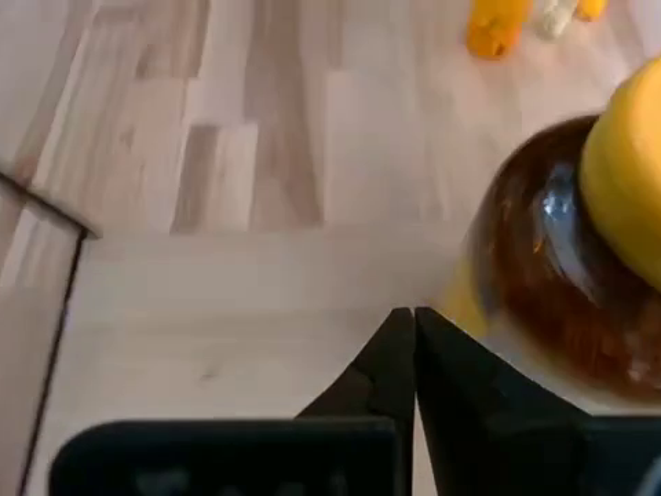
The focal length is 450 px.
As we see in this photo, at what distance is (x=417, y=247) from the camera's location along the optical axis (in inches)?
7.99

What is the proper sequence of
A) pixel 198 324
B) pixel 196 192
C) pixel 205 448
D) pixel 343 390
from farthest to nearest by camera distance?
1. pixel 196 192
2. pixel 198 324
3. pixel 343 390
4. pixel 205 448

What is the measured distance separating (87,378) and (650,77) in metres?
0.21

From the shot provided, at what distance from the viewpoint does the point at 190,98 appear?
30.9 cm

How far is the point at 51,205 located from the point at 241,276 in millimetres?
149

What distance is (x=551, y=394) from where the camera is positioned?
0.06m

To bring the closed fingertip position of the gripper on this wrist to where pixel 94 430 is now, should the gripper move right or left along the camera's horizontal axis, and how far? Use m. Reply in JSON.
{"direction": "left", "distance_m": 0.041}

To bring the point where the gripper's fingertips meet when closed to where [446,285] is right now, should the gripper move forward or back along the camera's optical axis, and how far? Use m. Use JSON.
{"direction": "forward", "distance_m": 0.087}

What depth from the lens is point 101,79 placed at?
32.0 centimetres

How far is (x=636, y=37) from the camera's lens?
0.31 meters

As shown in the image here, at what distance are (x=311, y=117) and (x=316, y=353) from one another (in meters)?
0.17

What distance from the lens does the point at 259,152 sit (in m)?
0.29

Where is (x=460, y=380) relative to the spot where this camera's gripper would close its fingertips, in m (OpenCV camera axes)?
(-0.003, 0.002, -0.041)

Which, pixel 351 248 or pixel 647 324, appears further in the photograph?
pixel 351 248

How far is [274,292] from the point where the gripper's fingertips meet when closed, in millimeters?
103

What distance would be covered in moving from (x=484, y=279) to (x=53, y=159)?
0.925 ft

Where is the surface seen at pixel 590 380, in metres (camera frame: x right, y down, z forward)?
(0.060, 0.031, 0.097)

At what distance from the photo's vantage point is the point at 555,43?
31.5cm

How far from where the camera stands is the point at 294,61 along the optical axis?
12.57 inches

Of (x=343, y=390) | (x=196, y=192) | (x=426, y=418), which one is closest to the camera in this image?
(x=343, y=390)

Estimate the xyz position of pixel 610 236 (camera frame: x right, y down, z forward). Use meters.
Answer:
(0.061, -0.003, 0.091)

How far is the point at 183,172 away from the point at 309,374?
0.16 m

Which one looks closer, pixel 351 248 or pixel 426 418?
pixel 426 418

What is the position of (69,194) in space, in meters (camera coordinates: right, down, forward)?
(-0.154, -0.032, 0.281)

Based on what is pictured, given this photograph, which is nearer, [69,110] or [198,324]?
[198,324]

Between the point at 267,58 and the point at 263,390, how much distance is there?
23.7cm

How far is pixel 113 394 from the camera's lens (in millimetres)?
188
